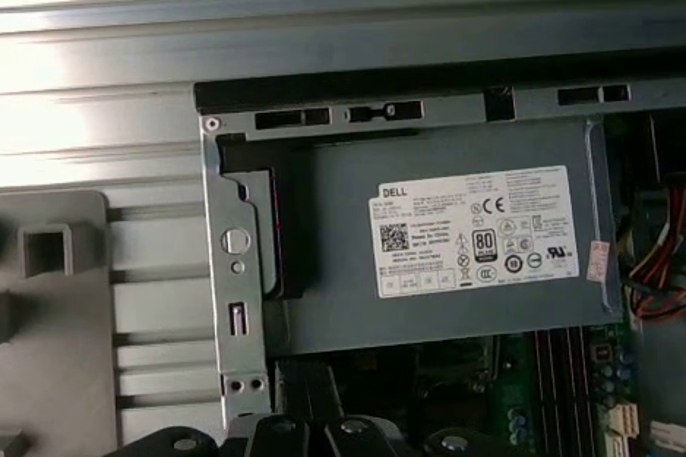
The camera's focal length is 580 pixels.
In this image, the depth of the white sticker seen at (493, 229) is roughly 21.8cm.
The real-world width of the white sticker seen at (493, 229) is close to 4.1cm.
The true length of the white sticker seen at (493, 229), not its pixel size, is 7.6cm.
